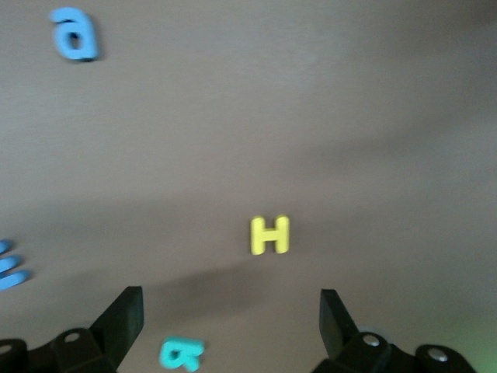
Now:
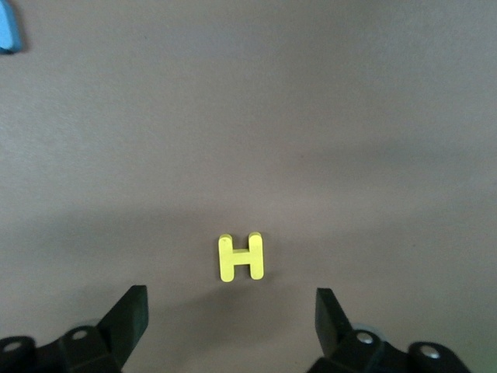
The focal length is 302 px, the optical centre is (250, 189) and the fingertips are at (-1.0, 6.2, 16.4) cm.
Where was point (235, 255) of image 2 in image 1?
[265, 233]
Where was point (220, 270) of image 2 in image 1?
[251, 245]
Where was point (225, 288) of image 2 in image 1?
[255, 260]
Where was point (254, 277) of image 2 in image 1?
[280, 251]
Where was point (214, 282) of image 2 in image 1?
[245, 255]
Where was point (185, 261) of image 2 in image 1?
[222, 237]
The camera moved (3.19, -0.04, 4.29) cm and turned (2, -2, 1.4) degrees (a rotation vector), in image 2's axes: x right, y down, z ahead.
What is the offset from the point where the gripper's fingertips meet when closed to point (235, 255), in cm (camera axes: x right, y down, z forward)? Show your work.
Same point in image 1: (265, 233)
Lens distortion: small
Without the rotation = (265, 233) rotated by (-2, 2, -1.4) degrees = (277, 243)
Parallax in x = 277 − 235 = 42 px
Pixels from centre = 277 − 250 = 27 px
Depth = (focal length × move right − pixels from centre × move ahead) / parallax = (302 × 3.19 − 27 × 4.29) / 42 = (963.38 − 115.83) / 42 = 847.55 / 42 = 20.2 cm
Right of the camera = (x − centre x) × depth / focal length = (235 − 250) × 20.2 / 302 = -1.0 cm
Down from the camera = (y − centre y) × depth / focal length = (255 − 189) × 20.2 / 302 = 4.4 cm
From the fingertips = (right, down, depth) − fingertips = (-1.0, 4.4, 20.2) − (-1.0, 6.2, 16.4) = (0.0, -1.8, 3.8) cm
Would closing now pinch that exact spot? no
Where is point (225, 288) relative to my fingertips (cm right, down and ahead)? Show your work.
Same point in image 1: (255, 260)
Lens distortion: small
Without the rotation = (255, 260) rotated by (-2, 2, -1.4) degrees = (268, 271)
Parallax in x = 268 − 225 = 43 px
Pixels from centre = 268 − 250 = 18 px
Depth = (focal length × move right − pixels from centre × move ahead) / parallax = (302 × 3.19 − 18 × 4.29) / 43 = (963.38 − 77.22) / 43 = 886.16 / 43 = 20.6 cm
Right of the camera = (x − centre x) × depth / focal length = (225 − 250) × 20.6 / 302 = -1.7 cm
Down from the camera = (y − centre y) × depth / focal length = (288 − 189) × 20.6 / 302 = 6.8 cm
From the fingertips = (right, down, depth) − fingertips = (-1.7, 6.8, 20.6) − (-1.0, 6.2, 16.4) = (-0.7, 0.6, 4.2) cm
Would closing now pinch that exact spot? no
